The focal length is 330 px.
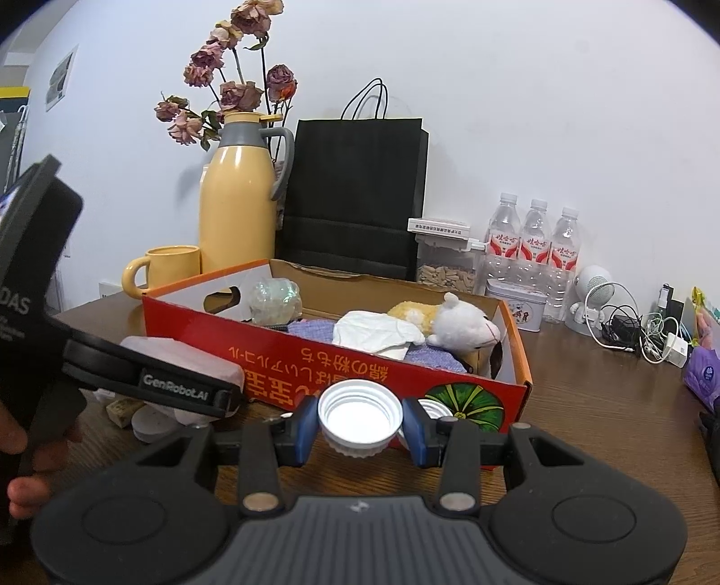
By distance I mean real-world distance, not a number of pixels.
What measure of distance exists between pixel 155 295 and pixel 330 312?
0.785 ft

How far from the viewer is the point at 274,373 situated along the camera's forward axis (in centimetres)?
23.2

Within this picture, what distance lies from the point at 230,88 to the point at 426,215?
18.07 inches

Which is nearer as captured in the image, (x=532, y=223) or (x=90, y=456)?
(x=90, y=456)

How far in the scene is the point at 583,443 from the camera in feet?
0.76

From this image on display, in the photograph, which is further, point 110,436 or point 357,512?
point 110,436

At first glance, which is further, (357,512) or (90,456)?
(90,456)

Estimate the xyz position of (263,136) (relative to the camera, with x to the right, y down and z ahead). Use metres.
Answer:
(-0.164, -0.318, 0.485)

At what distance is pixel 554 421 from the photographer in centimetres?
26.5

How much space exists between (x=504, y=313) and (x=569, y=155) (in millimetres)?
450

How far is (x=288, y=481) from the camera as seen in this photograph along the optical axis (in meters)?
0.18

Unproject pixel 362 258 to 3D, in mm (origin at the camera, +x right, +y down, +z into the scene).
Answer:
(4, -116, 588)

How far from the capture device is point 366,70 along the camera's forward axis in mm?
574

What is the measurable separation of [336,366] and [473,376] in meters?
0.09

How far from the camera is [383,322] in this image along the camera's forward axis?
0.31 m

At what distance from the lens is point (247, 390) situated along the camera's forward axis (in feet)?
0.82

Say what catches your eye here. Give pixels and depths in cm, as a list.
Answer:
- white ribbed screw cap [358,416]: 14.0 cm

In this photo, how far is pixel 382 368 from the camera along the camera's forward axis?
0.20 meters
